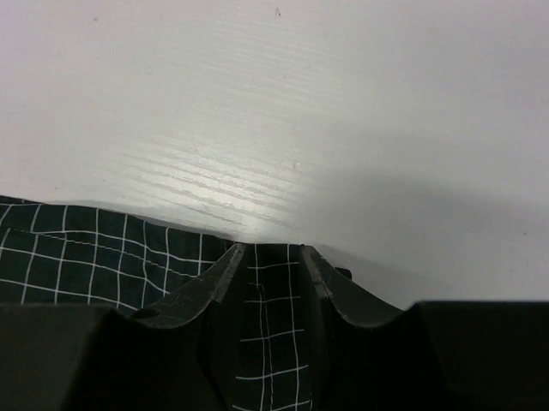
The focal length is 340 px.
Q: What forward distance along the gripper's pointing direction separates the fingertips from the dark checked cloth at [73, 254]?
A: 1.1 centimetres ahead.
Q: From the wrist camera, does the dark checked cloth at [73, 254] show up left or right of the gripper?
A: I'm going with left.
